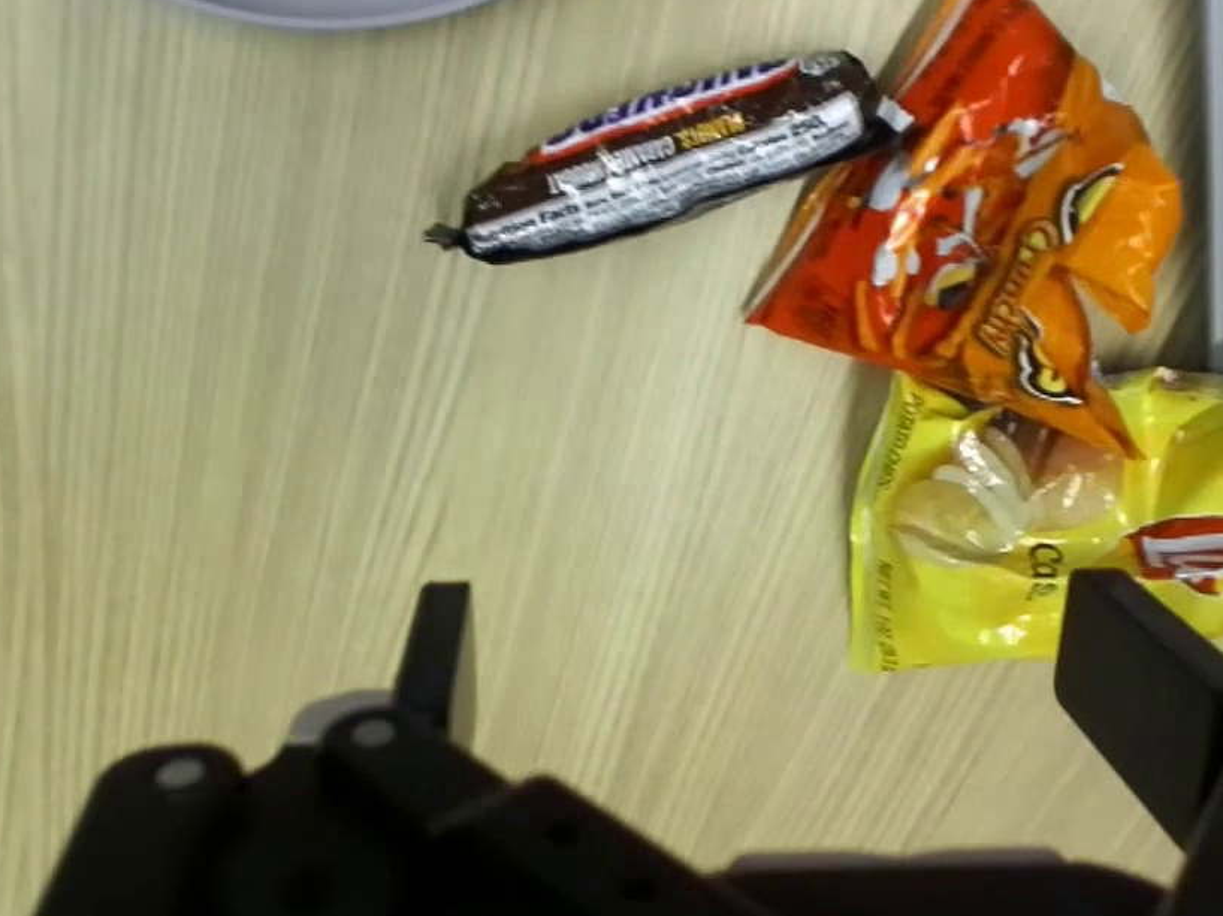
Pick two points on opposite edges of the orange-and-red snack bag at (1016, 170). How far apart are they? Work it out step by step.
True span ≈ 9.5 cm
Edge pixels: (940, 387), (1063, 38)
Span in pixels = sqrt((1063 - 940)^2 + (387 - 38)^2) = 370 px
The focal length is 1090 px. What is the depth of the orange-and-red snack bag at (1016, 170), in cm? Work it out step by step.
Depth = focal length * true span / span in pixels = 1090 * 9.5 / 370 = 28.0 cm
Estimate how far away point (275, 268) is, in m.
0.350
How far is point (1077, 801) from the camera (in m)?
0.443
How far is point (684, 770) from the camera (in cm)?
44.1
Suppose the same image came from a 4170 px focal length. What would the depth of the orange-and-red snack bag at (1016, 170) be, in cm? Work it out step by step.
Depth = focal length * true span / span in pixels = 4170 * 9.5 / 370 = 107.1 cm
